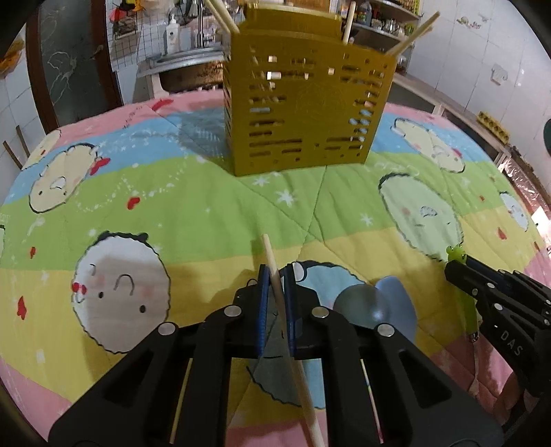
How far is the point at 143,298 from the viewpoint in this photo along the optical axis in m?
0.115

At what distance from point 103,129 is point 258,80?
297 millimetres

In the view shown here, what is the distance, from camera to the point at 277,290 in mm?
116

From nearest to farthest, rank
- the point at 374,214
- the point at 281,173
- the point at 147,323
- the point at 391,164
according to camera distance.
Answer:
the point at 147,323 < the point at 374,214 < the point at 281,173 < the point at 391,164

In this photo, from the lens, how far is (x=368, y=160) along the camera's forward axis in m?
0.228

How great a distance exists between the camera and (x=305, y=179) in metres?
0.196

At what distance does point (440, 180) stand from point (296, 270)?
0.797 feet

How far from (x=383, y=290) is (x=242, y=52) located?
18.3 centimetres

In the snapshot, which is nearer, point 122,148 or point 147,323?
point 147,323

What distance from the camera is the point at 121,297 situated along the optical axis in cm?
11.2

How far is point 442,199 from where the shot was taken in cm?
19.9

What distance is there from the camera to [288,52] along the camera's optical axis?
0.116m

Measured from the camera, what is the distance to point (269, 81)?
13.2 centimetres

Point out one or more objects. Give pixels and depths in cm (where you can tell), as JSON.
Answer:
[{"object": "yellow slotted utensil holder", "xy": [303, 110], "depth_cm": 15.9}, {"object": "dark door", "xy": [72, 58]}, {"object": "pale chopstick", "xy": [277, 285], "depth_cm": 11.7}]

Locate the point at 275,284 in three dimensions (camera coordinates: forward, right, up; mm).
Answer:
(117, 0, -37)

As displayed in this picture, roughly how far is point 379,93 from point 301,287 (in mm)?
186

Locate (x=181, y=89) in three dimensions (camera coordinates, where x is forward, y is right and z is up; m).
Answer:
(0.802, -0.444, 0.612)

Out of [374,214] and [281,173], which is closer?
[374,214]
